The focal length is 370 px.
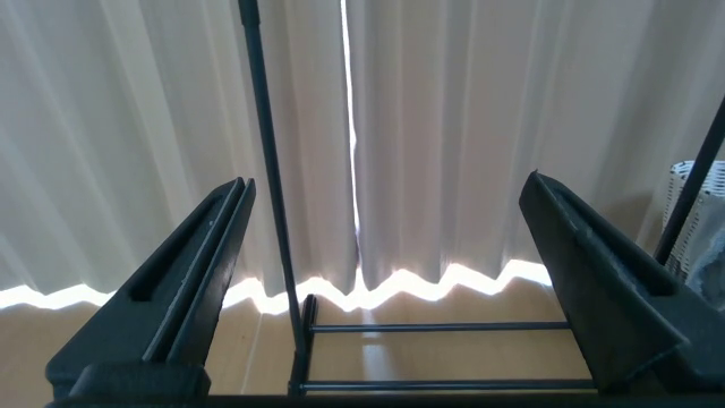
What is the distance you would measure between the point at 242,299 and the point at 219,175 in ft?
1.297

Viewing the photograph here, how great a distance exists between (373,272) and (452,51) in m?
0.607

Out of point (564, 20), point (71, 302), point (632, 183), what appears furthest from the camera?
point (71, 302)

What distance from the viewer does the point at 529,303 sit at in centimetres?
103.7

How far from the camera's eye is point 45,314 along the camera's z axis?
112.6 centimetres

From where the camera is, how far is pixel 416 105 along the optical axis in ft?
2.799

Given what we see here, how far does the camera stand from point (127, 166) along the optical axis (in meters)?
0.957

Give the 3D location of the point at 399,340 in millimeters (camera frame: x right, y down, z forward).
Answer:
(111, 352, 954)

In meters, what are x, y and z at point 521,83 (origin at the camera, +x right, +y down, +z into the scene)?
(0.366, -0.266, 0.816)

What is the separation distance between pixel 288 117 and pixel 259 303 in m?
0.555

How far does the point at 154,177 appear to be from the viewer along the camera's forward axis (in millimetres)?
965

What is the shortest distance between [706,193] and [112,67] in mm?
1212

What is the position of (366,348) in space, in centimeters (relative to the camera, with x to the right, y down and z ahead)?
(2.6, 36.7, 93.9)

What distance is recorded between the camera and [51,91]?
873 millimetres

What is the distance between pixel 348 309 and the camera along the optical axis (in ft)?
3.463

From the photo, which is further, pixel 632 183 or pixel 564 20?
pixel 632 183

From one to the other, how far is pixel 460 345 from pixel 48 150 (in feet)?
3.797

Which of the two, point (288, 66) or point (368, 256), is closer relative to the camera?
point (288, 66)

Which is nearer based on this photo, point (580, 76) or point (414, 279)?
point (580, 76)

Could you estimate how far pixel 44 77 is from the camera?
861 mm

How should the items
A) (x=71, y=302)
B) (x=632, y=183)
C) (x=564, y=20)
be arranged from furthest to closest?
(x=71, y=302), (x=632, y=183), (x=564, y=20)

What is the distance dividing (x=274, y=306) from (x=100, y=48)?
0.771 metres

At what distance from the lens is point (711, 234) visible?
0.579 metres
